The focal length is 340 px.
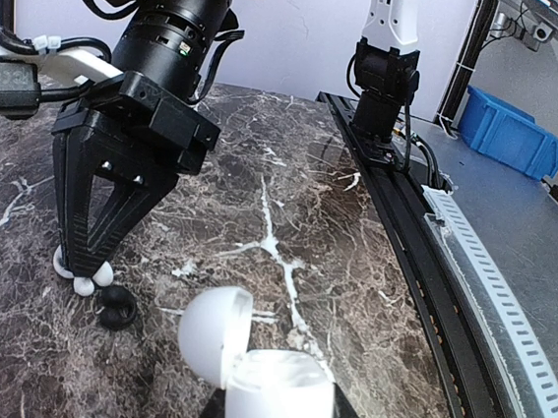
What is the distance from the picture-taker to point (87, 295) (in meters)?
0.18

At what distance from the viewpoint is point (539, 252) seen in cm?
34.8

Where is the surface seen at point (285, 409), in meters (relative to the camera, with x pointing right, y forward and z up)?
(0.002, 0.056, -0.038)

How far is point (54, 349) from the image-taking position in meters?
0.14

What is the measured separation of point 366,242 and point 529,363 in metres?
0.18

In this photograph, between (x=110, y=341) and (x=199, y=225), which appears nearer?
(x=110, y=341)

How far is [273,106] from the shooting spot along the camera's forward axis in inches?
20.61

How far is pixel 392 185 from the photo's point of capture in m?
0.39

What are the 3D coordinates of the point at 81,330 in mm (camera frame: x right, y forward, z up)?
(-111, 159, -68)

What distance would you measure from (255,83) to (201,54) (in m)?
0.48

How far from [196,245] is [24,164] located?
207mm

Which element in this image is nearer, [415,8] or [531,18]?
[415,8]

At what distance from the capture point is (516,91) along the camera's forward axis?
83.2 centimetres

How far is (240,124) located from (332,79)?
0.30 meters

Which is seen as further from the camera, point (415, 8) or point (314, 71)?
point (314, 71)

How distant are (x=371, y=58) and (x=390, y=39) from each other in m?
0.04

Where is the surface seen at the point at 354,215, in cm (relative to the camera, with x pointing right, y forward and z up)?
(7.2, 31.7, -0.6)

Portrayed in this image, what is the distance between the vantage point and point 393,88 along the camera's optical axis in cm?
40.7

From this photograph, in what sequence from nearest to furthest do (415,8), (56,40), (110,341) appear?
(56,40)
(110,341)
(415,8)

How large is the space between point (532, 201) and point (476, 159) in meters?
0.14

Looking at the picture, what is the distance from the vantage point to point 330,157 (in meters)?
0.41

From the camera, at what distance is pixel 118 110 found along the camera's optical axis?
0.478 ft

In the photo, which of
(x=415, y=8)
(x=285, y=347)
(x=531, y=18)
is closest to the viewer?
(x=285, y=347)
